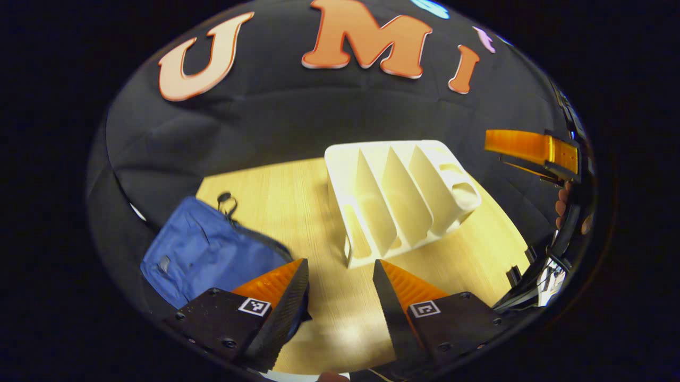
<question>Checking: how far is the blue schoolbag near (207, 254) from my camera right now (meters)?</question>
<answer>~0.279 m</answer>
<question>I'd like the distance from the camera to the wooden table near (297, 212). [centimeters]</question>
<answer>~49.3 cm</answer>
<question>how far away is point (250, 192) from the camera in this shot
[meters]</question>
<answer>~0.535 m</answer>
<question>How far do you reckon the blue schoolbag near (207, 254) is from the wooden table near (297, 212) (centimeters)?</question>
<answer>~29.3 cm</answer>
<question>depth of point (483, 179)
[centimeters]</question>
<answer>~102.0 cm</answer>
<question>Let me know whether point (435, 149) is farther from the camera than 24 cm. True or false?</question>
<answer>true</answer>
